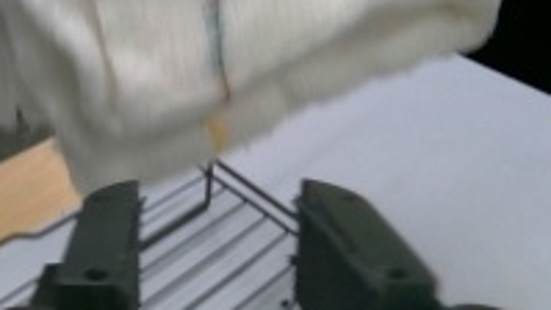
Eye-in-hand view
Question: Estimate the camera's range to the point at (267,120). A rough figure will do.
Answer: 14 cm

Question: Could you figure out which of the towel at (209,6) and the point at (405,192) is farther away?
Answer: The point at (405,192)

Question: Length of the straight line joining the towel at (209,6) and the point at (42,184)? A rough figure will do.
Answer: 36 cm

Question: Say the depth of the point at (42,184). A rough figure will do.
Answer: 44 cm

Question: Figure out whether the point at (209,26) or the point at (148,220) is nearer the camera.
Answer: The point at (209,26)

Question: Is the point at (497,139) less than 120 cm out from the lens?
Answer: Yes

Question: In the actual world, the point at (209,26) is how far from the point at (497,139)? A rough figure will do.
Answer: 44 cm

